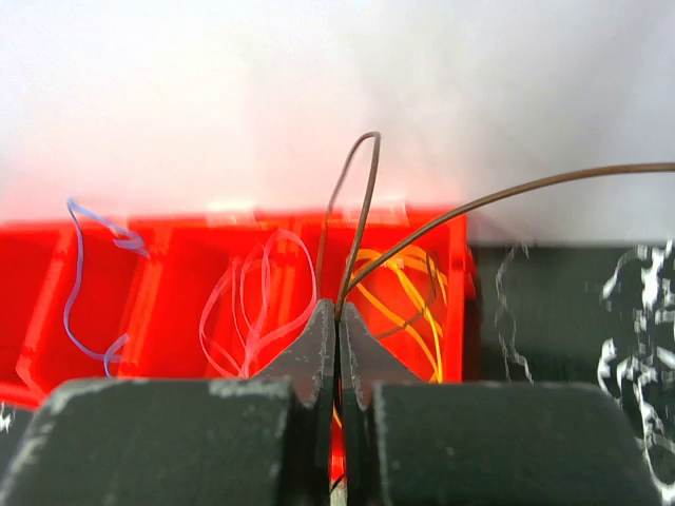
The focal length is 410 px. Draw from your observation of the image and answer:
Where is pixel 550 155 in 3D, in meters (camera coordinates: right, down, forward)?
(0.101, -0.050, 0.199)

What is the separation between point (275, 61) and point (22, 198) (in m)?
0.314

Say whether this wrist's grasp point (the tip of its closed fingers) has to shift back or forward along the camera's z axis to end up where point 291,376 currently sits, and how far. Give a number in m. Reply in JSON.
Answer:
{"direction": "back", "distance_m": 0.067}

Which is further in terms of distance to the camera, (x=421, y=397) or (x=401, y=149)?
(x=401, y=149)

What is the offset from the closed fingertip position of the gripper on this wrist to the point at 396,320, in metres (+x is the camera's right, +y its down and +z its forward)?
(0.045, 0.031, 0.176)

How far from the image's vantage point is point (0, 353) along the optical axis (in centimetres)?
42.6

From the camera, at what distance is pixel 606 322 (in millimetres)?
275

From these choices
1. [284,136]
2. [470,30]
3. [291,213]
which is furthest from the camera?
[291,213]

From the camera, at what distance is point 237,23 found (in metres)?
0.142

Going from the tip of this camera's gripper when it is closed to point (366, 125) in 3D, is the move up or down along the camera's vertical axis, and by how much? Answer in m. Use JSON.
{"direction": "up", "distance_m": 0.081}

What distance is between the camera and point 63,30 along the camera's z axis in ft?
0.508

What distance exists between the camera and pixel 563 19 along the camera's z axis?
127 mm

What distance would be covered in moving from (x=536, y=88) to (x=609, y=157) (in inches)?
2.70

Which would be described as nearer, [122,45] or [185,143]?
[122,45]

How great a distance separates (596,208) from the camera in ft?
0.807

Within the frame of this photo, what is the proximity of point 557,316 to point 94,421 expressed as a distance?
0.308 metres

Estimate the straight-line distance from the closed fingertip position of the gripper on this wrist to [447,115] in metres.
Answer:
0.099

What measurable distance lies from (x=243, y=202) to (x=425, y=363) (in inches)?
7.03

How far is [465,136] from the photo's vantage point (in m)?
0.192

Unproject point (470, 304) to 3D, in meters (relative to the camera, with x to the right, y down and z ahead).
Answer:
(0.097, 0.035, 0.311)

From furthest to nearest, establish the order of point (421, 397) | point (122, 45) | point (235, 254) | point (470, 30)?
point (235, 254)
point (122, 45)
point (470, 30)
point (421, 397)

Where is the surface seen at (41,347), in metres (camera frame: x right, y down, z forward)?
(-0.262, 0.078, 0.356)

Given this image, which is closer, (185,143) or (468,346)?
(185,143)

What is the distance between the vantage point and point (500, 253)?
0.314m

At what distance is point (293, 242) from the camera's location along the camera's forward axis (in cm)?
29.0

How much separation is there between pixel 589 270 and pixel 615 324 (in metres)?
0.040

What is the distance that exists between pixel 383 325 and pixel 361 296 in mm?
31
